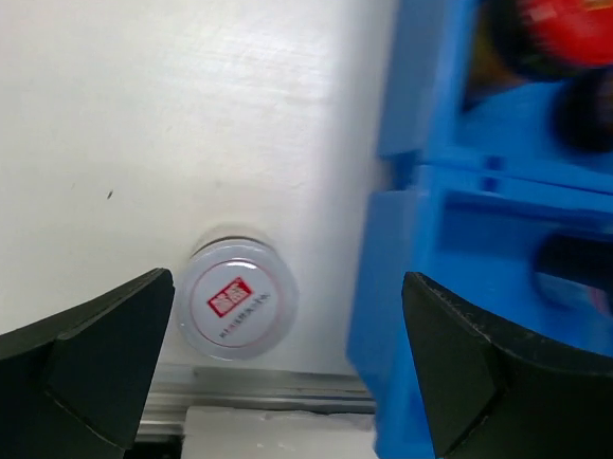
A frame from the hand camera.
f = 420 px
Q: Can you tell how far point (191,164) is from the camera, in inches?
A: 11.1 in
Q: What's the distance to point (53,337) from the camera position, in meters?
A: 0.084 m
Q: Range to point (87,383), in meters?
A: 0.092 m
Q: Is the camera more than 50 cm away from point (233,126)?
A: No
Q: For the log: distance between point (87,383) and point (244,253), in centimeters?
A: 11.3 cm
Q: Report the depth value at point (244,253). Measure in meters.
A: 0.201 m
